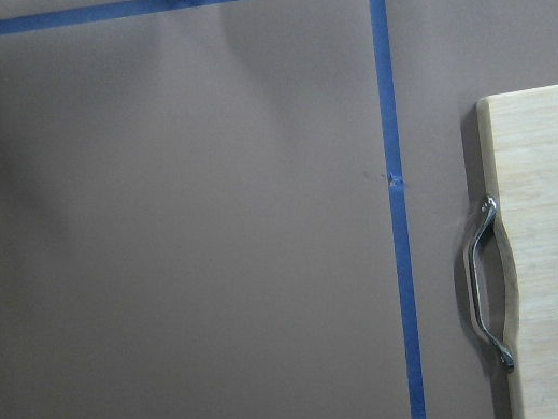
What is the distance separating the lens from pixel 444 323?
33.9 centimetres

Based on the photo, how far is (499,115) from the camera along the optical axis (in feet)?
1.051

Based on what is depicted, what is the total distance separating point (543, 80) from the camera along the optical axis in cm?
33.1

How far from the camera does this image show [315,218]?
0.336 metres

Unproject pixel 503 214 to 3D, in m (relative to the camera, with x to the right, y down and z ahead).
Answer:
(0.143, 0.003, 0.324)

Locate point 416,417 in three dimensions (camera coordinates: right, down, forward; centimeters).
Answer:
(9.4, 14.3, 34.1)

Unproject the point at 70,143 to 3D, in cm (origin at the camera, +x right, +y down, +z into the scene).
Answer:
(-14.1, -4.5, 33.4)

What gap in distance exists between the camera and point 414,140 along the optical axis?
333 mm

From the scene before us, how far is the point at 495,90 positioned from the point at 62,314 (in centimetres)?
32.6

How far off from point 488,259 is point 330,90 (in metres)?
0.153

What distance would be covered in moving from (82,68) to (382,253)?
0.235 m

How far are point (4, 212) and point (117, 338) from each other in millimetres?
117

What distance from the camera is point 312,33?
331 mm

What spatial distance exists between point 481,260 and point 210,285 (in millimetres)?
182

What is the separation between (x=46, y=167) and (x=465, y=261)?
288mm

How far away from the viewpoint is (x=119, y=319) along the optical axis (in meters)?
0.339

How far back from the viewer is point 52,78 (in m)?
0.333

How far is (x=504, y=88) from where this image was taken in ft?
1.087
